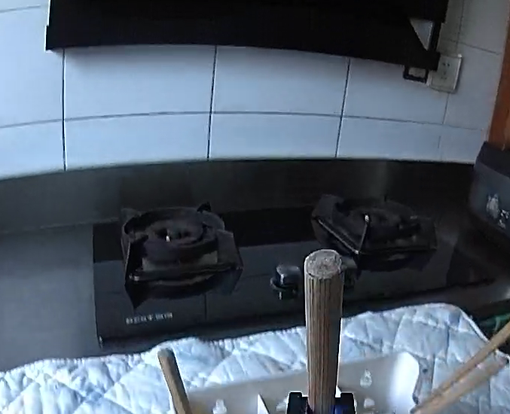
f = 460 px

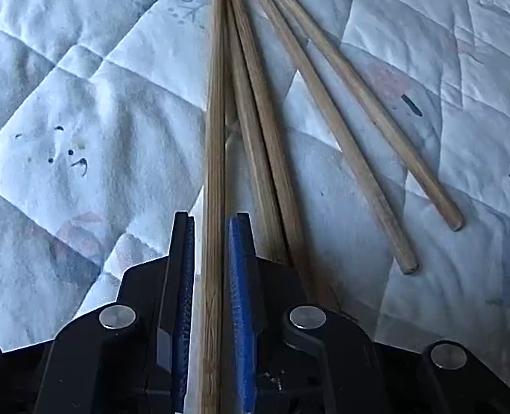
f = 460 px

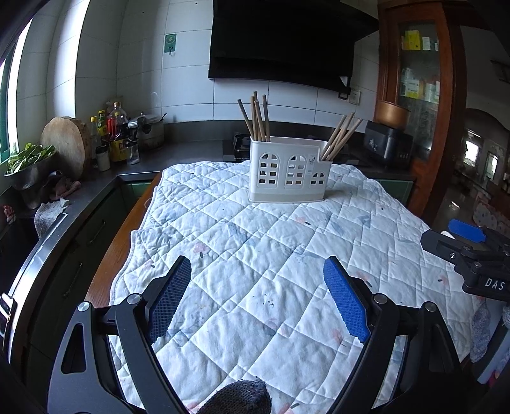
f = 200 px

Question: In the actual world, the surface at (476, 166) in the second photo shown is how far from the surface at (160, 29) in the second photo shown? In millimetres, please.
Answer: 170

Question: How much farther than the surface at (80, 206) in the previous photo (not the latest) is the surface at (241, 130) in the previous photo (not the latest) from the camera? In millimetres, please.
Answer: 32

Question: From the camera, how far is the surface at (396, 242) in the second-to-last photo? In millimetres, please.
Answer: 172

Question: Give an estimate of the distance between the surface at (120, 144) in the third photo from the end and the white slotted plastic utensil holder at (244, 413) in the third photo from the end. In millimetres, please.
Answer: 792

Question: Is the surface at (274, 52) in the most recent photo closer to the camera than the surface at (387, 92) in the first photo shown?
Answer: yes

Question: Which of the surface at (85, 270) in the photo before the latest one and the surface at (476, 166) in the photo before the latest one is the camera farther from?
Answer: surface at (476, 166) in the photo before the latest one

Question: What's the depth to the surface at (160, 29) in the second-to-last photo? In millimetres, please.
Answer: 199

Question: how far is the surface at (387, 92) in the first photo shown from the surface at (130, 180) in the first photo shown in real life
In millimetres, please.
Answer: 670

